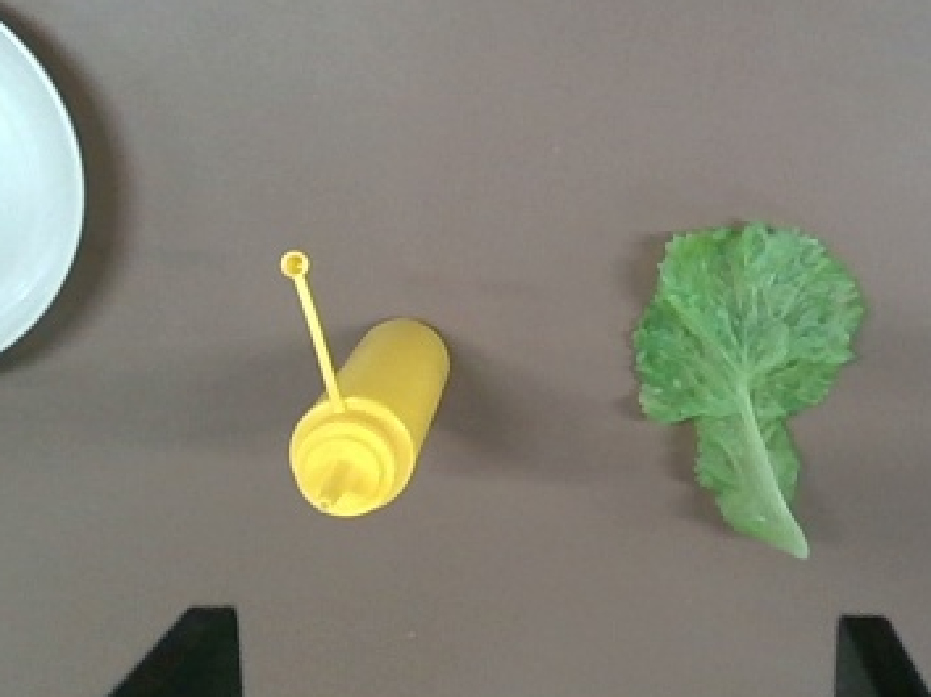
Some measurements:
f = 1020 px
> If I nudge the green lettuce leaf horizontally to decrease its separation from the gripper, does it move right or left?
Left.
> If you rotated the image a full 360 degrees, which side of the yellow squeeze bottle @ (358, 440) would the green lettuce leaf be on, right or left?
Right.
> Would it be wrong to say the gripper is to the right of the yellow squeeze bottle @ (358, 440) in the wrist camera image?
No.
